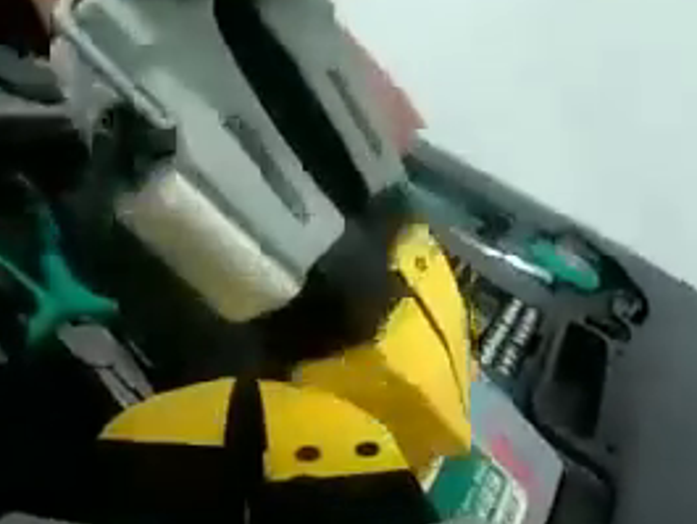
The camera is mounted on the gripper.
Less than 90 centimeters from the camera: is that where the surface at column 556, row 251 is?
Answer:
yes
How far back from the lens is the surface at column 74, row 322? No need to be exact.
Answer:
Around 15 centimeters.
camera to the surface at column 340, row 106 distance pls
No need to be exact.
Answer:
Roughly 13 centimeters from the viewpoint.
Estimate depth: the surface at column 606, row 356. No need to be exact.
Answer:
It's about 26 centimeters away.
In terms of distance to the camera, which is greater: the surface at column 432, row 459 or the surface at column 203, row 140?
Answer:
The surface at column 432, row 459, it's more distant.
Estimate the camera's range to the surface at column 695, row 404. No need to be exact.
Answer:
Somewhere near 29 centimeters.
